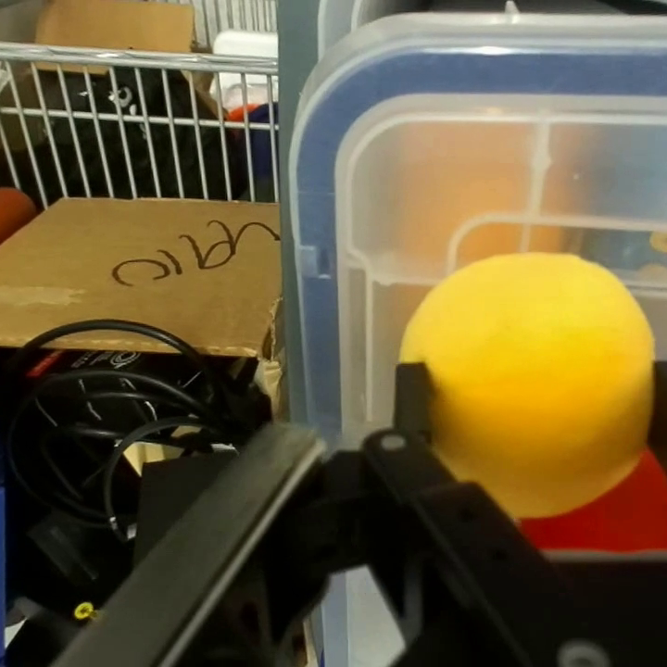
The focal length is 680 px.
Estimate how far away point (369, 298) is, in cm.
20.2
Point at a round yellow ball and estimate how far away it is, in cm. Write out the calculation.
Location: (525, 332)
Opposite edges: (493, 258), (585, 502)
Apparent size = sqrt((585 - 493)^2 + (502 - 258)^2) = 261 px
Real size ≈ 6.4 cm
Distance = focal length * real size / apparent size = 680 * 6.4 / 261 = 16.7 cm
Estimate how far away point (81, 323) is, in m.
0.376
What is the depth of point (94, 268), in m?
0.468
